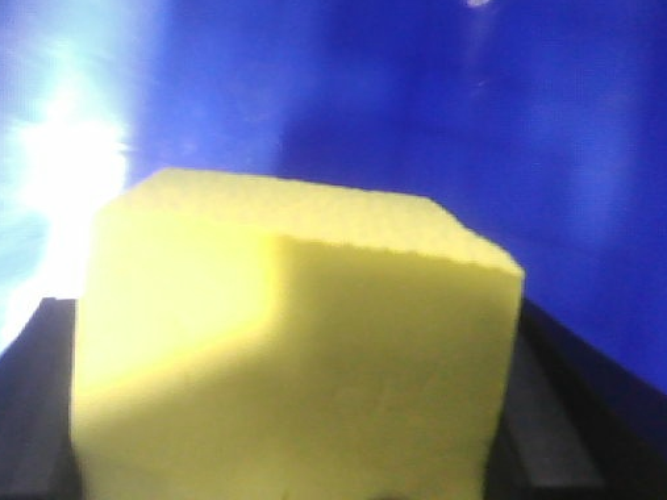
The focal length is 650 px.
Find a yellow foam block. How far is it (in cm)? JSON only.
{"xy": [292, 341], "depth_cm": 8.0}
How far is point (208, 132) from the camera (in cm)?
24.1
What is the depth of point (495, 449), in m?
0.083
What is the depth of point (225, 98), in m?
0.244
